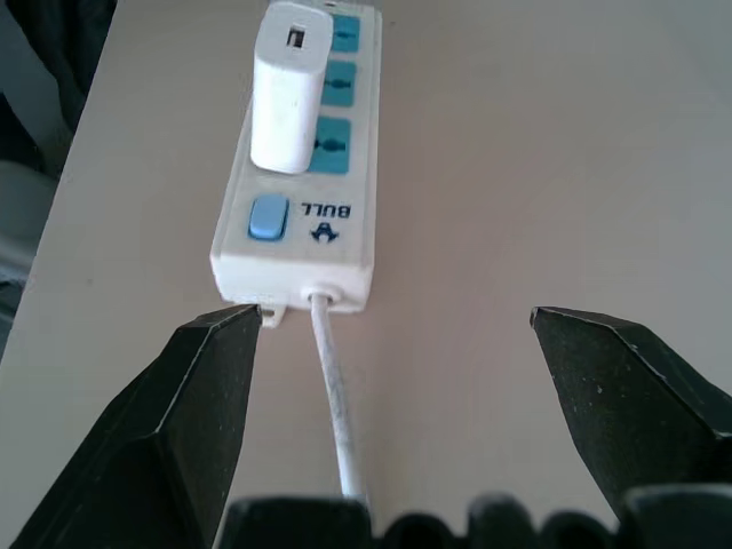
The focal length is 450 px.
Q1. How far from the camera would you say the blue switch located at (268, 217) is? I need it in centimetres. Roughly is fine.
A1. 16 cm

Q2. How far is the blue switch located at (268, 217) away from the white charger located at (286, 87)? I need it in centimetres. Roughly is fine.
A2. 4 cm

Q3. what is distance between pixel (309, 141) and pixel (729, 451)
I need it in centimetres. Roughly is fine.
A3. 15 cm

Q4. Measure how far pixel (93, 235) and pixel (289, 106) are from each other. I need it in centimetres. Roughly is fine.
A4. 11 cm

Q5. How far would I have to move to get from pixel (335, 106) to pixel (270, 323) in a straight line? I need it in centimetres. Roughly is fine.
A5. 10 cm

